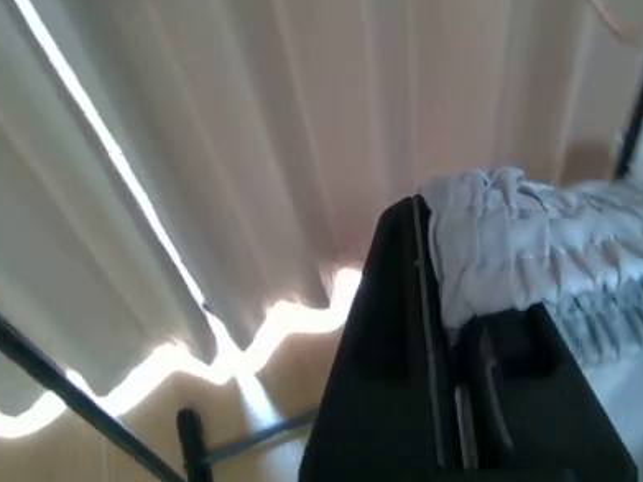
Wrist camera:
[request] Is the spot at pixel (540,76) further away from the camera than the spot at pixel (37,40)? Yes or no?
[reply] Yes.
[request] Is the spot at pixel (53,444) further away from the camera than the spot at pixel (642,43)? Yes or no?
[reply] Yes.
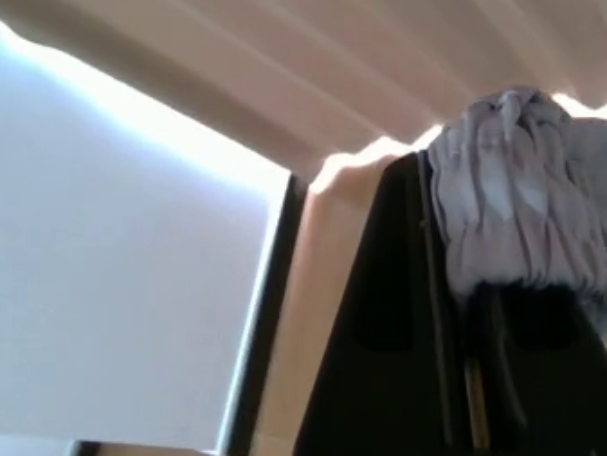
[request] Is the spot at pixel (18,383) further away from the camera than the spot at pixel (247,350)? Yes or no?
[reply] No.
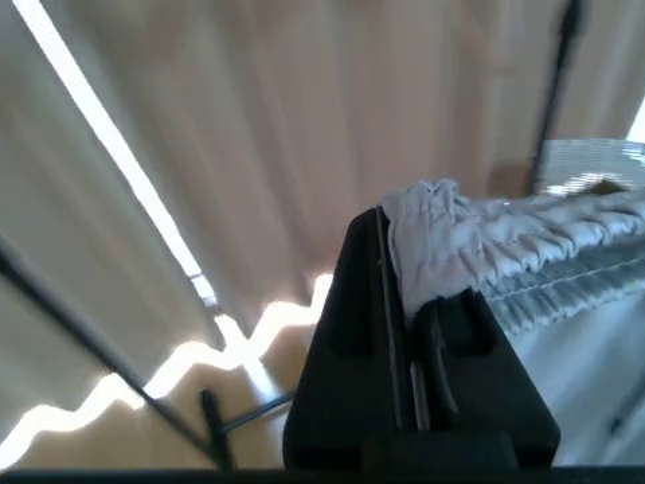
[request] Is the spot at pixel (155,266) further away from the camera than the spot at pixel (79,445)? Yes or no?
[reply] No.
